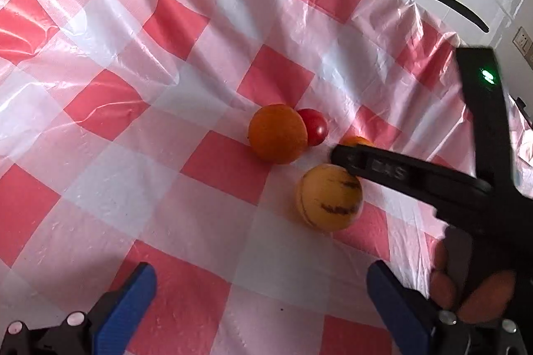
The horizontal direction the red fruit at (315,121) must move in the image to reach the pink-and-white checked cloth at (105,63) is left.
In this picture, the pink-and-white checked cloth at (105,63) is positioned, with respect to the striped yellow fruit at (329,196), to the left.
Looking at the image, the red fruit at (315,121) is positioned relative to the pink-and-white checked cloth at (105,63) in this vertical direction: down.
